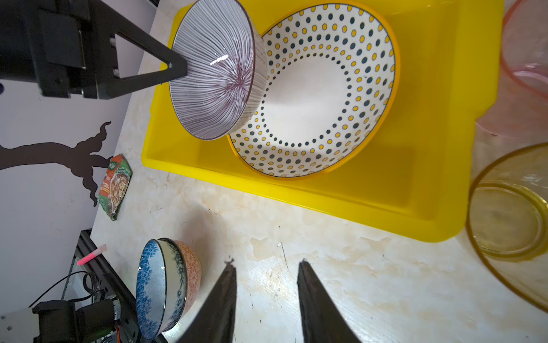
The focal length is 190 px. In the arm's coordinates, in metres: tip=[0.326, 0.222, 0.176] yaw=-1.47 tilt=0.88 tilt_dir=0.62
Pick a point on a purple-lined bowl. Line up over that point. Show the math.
Purple-lined bowl: at (213, 71)
Going straight down, the gripper lands at: (334, 240)
Offset right in the picture ≈ -0.088 m
Offset up in the picture ≈ 0.174 m
Picture right, in the arm's axes = (cos(yaw), sin(yaw)) = (cos(-1.47), sin(-1.47)) = (0.101, -0.995)
Picture up, in the arm's axes = (-sin(yaw), cos(yaw)) = (0.995, 0.101)
Move = offset right · picture right + offset up · picture up = -0.088 · (0.101, -0.995) + 0.174 · (0.995, 0.101) = (0.164, 0.105) m
Goal = tip + move = (0.326, 0.222) + (0.164, 0.105) = (0.490, 0.327) m
Length of the move = √(0.164² + 0.105²) = 0.195 m
Lined up already (within 0.02 m)? 0.195 ≥ 0.02, so no
